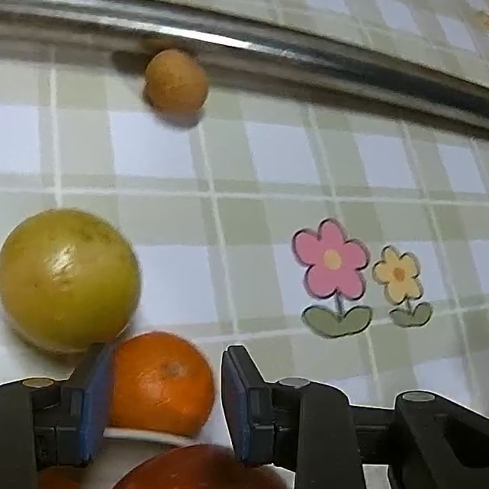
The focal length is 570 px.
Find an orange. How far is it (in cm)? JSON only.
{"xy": [158, 381], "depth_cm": 15.1}
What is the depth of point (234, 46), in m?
0.23
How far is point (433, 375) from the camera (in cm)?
21.9
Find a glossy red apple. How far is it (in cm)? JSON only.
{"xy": [200, 480], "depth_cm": 11.3}
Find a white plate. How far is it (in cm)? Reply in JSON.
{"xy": [135, 438], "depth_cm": 13.7}
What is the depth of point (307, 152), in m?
0.25
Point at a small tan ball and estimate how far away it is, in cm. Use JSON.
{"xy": [175, 80], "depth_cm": 21.7}
